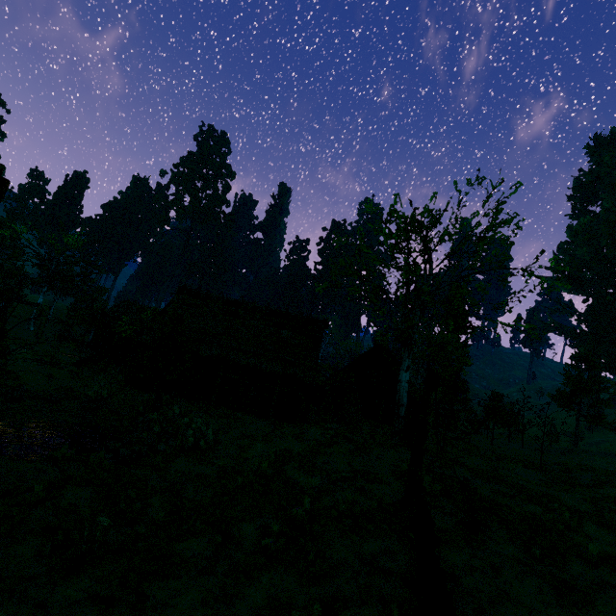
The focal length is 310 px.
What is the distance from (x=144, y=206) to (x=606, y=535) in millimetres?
89979

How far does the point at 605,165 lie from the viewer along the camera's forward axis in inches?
2382

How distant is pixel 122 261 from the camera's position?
7544 centimetres

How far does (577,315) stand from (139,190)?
10588 cm

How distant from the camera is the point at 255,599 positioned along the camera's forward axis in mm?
5316

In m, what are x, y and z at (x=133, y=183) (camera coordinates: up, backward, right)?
(31.44, -77.69, -44.06)

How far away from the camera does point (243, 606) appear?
5160 millimetres

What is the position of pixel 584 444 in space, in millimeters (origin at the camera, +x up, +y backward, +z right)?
(-21640, -48938, 43967)

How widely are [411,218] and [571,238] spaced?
7427 centimetres

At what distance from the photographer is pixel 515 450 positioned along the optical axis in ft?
111

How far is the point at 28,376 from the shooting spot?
18.0m

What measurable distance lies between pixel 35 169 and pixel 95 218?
13330mm

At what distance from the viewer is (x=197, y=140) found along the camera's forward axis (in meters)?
73.9

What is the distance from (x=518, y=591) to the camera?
19.0 ft

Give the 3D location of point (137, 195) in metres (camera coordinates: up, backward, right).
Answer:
(28.28, -77.69, -43.09)

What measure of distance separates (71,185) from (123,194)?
10.2m

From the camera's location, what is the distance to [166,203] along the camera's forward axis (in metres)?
70.9
